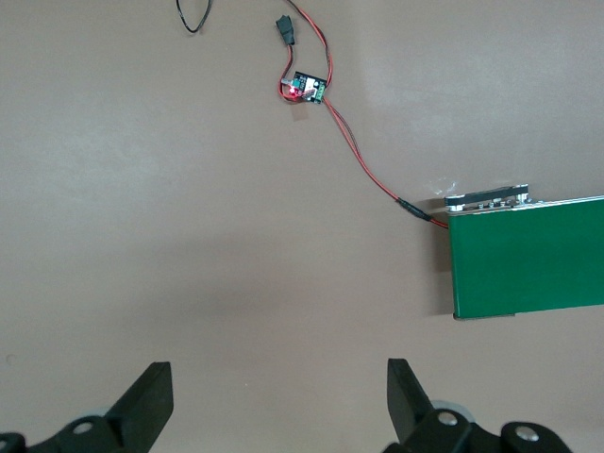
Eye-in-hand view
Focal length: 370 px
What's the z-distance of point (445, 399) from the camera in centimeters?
61.8

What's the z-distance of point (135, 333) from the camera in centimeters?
63.6

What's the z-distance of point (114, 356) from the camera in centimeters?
64.6

